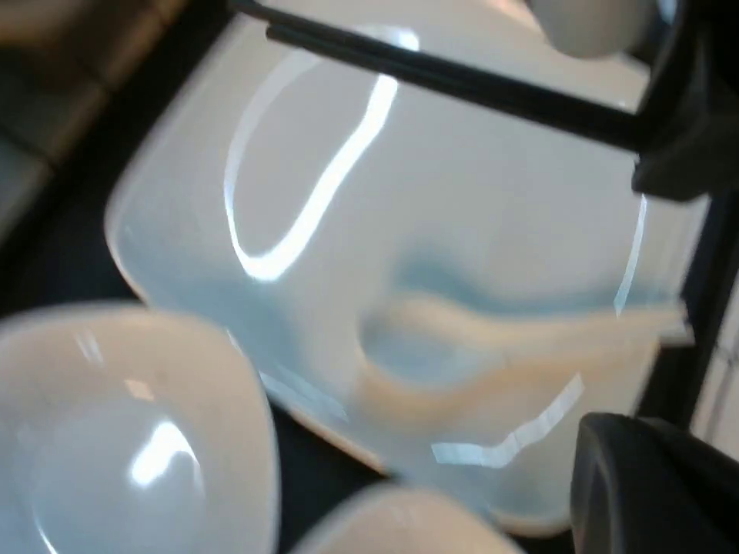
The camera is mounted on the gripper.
### What's the range from the camera to the point at (526, 261)? Tell me briefly.
Close to 32.6cm.

### the plate at (351, 191) further than 20cm from cam
Yes.

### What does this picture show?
A blurry close-up of a pale spoon lying in a shiny white square dish, with other white dishes nearby on a dark surface and black gripper parts at the edge.

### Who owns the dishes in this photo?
Can't tell from the photo

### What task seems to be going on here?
Possibly picking up or placing a spoon

### Report the depth value at the white spoon at (489, 362). Answer in a sentence.
The depth is 30.7cm.

### Distance of the point at (381, 145) from the lens? Tell me briefly.
33.4cm from the camera.

